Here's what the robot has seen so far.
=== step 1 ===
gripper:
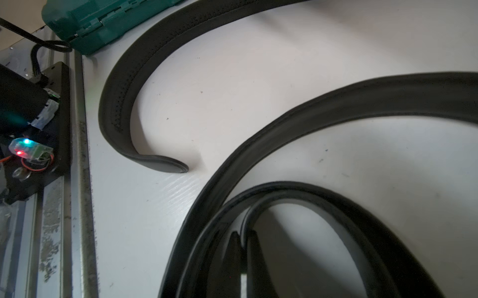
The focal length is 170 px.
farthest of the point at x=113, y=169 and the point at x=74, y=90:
The point at x=74, y=90
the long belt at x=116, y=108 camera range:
179 millimeters
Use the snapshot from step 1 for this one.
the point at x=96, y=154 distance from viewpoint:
178 millimeters
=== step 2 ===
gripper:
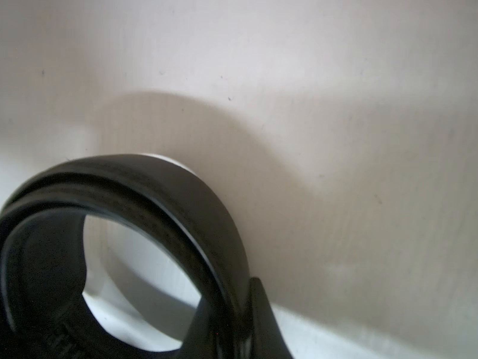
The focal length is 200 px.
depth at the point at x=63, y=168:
77 millimeters
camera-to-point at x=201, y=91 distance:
94 millimeters
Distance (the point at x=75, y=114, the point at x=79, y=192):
77 millimeters
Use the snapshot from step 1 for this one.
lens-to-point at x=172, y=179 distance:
143 millimeters
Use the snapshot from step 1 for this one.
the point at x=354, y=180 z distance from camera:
115 millimeters
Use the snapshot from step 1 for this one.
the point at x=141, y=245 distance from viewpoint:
127 millimeters
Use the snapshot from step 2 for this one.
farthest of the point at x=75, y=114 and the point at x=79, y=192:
The point at x=75, y=114
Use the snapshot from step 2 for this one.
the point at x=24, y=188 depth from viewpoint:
80 millimeters
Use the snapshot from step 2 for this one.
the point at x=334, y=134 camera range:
84 millimeters
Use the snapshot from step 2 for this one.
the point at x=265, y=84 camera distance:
87 millimeters
